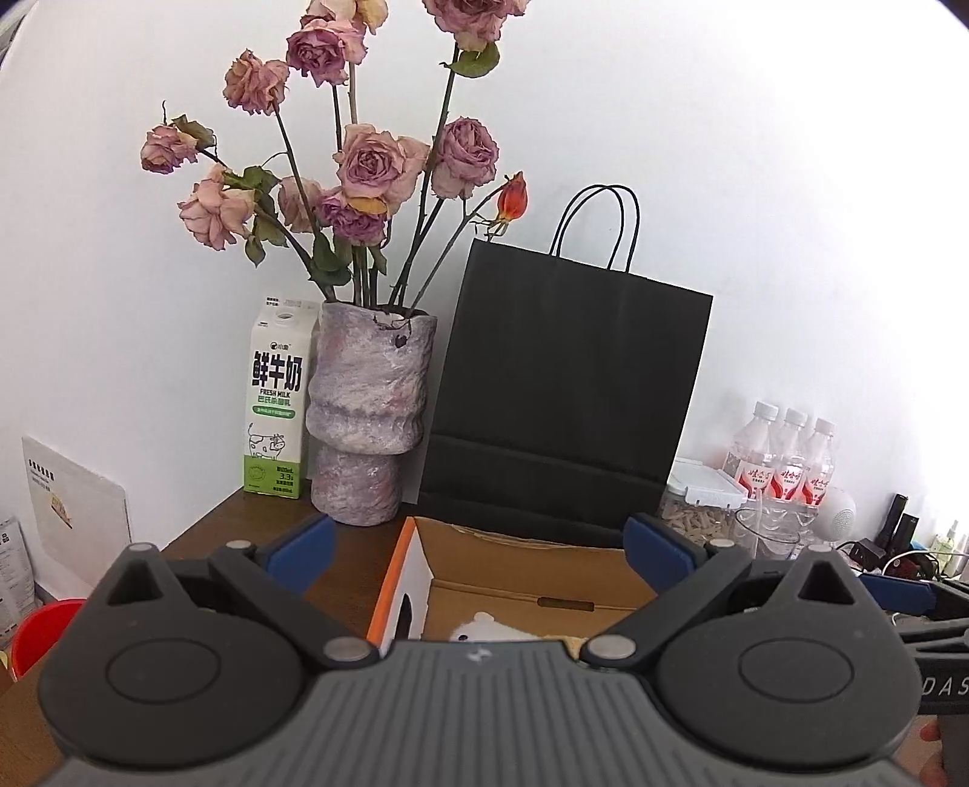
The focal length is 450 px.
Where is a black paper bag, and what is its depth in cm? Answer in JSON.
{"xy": [570, 367], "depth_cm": 43.6}
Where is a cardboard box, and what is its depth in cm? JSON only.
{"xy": [446, 572], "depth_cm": 40.0}
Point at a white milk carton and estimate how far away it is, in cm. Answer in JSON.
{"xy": [284, 332], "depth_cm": 45.5}
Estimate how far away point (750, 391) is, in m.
0.532
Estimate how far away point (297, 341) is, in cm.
45.9
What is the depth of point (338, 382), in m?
0.432
